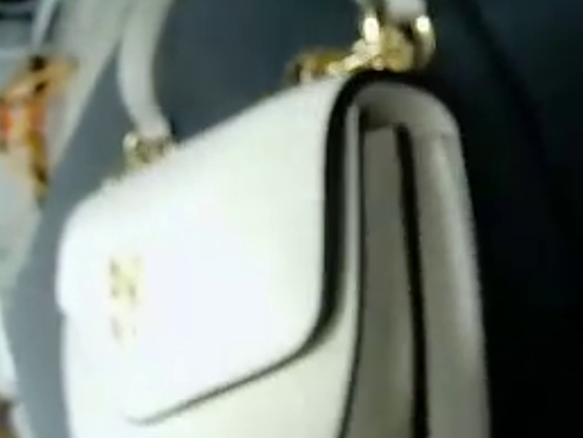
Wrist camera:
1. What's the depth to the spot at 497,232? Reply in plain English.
From where the picture was taken, the spot at 497,232 is about 0.114 meters away.
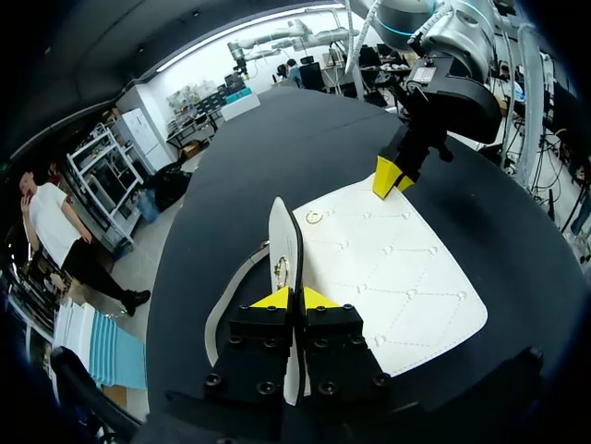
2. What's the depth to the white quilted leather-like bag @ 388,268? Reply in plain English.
From where the picture was taken, the white quilted leather-like bag @ 388,268 is about 0.136 meters away.
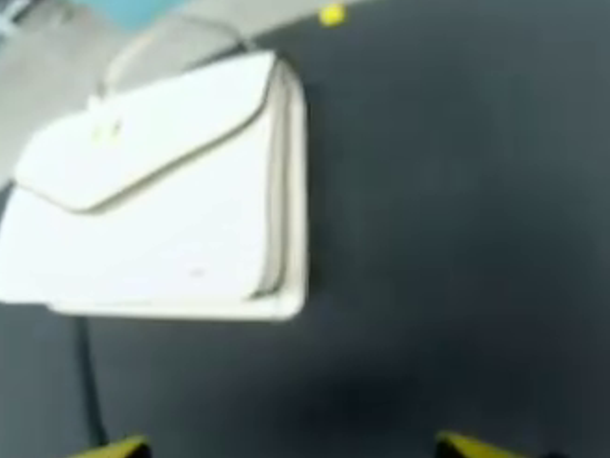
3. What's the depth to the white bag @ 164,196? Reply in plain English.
From where the picture was taken, the white bag @ 164,196 is about 0.170 meters away.
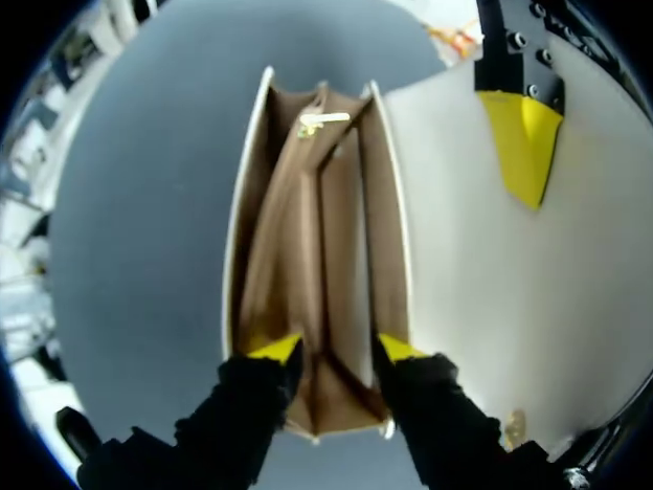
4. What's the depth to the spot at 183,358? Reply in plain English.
From where the picture was taken, the spot at 183,358 is about 0.157 meters away.
